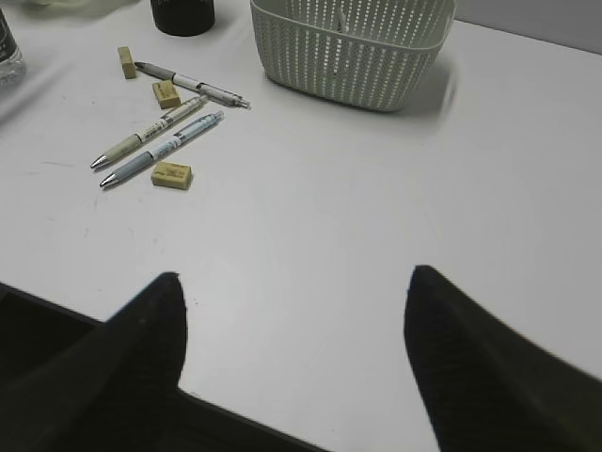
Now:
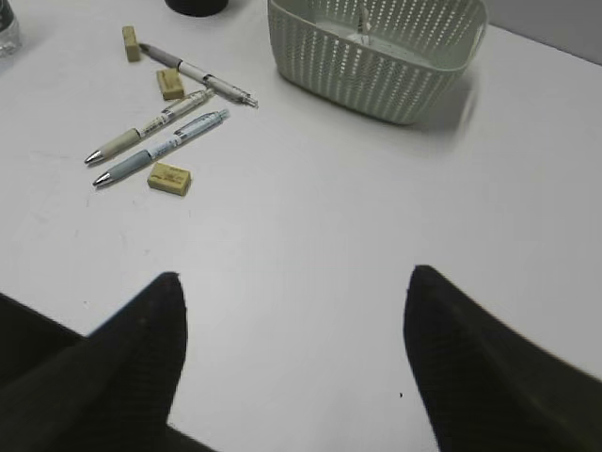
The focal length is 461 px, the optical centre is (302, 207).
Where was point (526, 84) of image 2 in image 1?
[502, 67]
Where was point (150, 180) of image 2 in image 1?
[153, 177]
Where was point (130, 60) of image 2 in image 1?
[127, 77]
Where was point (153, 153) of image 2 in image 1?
[155, 154]
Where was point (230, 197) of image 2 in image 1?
[231, 187]
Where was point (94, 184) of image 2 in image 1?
[101, 185]
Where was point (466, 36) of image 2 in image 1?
[438, 25]
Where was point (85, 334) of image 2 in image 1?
[101, 319]
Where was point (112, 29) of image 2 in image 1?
[107, 52]
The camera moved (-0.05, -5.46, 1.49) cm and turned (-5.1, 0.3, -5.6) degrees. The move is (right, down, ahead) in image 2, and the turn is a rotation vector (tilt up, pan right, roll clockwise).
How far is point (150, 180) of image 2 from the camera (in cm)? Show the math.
In image 1: (153, 177)
Lens distortion: small
Corrected for the turn = (153, 177) rotated by (5.1, -0.3, 5.6) degrees = (154, 121)
Disparity in y = 121 - 180 = -59 px
Pixels from centre = 121 - 207 = -86 px
Depth = (focal length * move down - pixels from centre * move ahead) / disparity = (461 * (-5.46) - (-86) * 1.49) / (-59) = (-2517.06 - (-128.14)) / (-59) = -2388.92 / (-59) = 40.5 cm
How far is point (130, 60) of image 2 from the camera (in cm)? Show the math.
In image 1: (127, 77)
Lens distortion: small
Corrected for the turn = (127, 77) rotated by (5.1, -0.3, 5.6) degrees = (135, 14)
Disparity in y = 14 - 60 = -46 px
Pixels from centre = 14 - 207 = -193 px
Depth = (focal length * move down - pixels from centre * move ahead) / disparity = (461 * (-5.46) - (-193) * 1.49) / (-46) = (-2517.06 - (-287.57)) / (-46) = -2229.49 / (-46) = 48.5 cm
